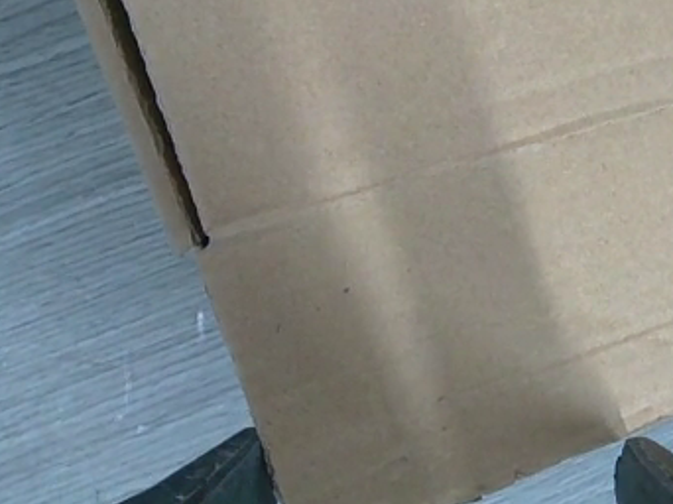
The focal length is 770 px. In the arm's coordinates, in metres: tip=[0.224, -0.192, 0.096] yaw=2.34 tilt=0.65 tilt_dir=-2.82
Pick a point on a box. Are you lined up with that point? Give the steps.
Box: pixel (532, 164)
Going straight down, the gripper lands at: (439, 437)
Error right in the picture ≈ 0.016 m
Error up in the picture ≈ 0.051 m
Picture right, in the arm's axes = (cos(yaw), sin(yaw)) = (cos(2.34), sin(2.34)) = (-0.696, 0.718)
Picture up, in the arm's axes = (-sin(yaw), cos(yaw)) = (-0.718, -0.696)
Move = error right × picture right + error up × picture up = 0.016 × (-0.696, 0.718) + 0.051 × (-0.718, -0.696) = (-0.048, -0.024) m
New position = tip + move = (0.224, -0.192) + (-0.048, -0.024) = (0.176, -0.216) m
Distance to move = √((-0.048)² + (-0.024)²) = 0.054 m
Lined up (within 0.02 m)? 0.054 ≥ 0.02, so no
